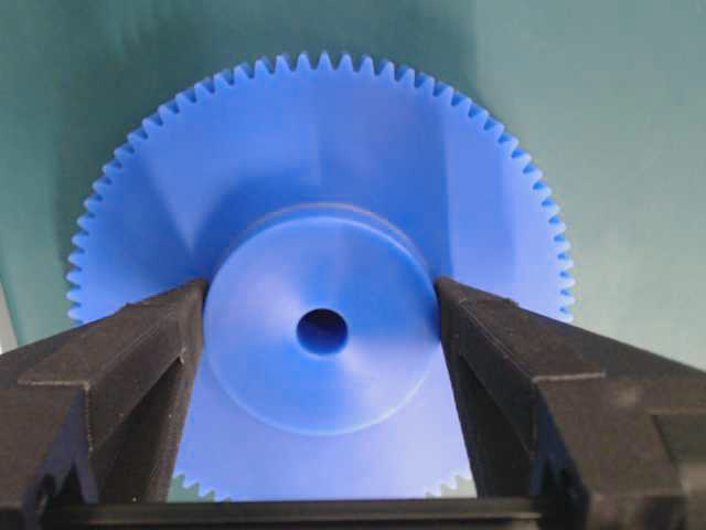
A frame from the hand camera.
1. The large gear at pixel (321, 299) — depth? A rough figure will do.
About 17cm from the camera.
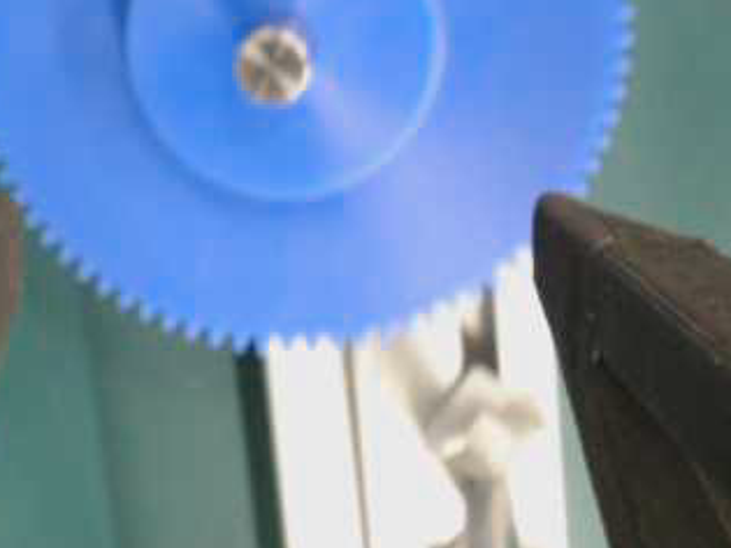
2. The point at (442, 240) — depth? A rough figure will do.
About 27cm from the camera.
